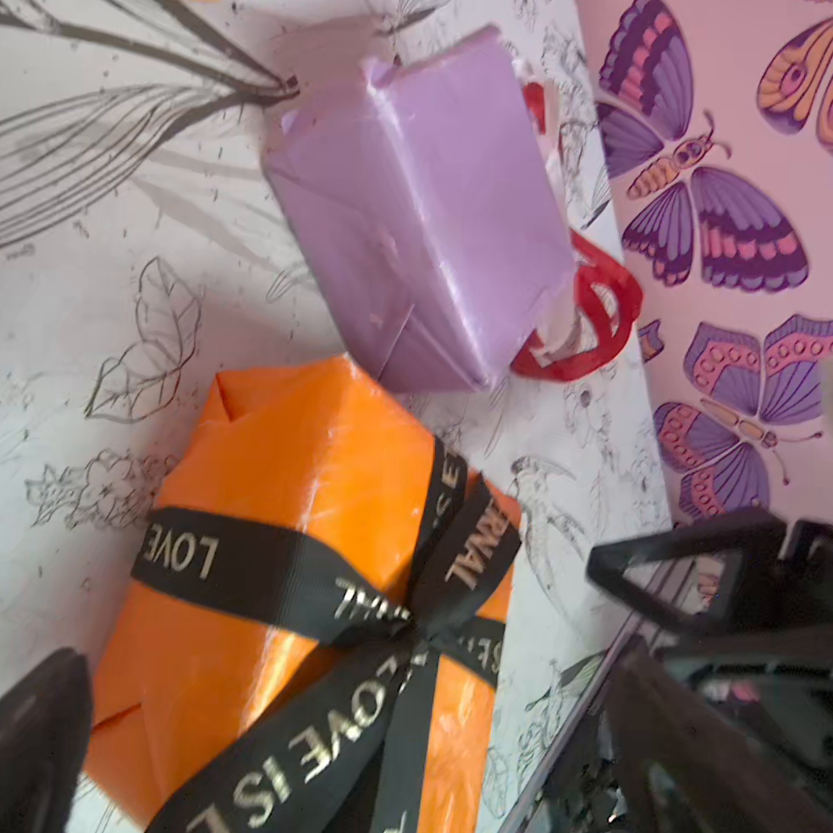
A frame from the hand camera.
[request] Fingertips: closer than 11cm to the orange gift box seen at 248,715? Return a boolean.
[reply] True
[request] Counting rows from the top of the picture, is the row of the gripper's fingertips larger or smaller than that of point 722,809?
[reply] Smaller
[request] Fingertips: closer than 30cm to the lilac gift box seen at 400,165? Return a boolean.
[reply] True
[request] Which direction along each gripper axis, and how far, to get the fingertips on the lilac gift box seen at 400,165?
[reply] Right: 1.9cm / up: 5.0cm / forward: 18.1cm
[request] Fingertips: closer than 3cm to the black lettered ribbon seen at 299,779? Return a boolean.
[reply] False
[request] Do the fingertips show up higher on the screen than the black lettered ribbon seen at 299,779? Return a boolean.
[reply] True
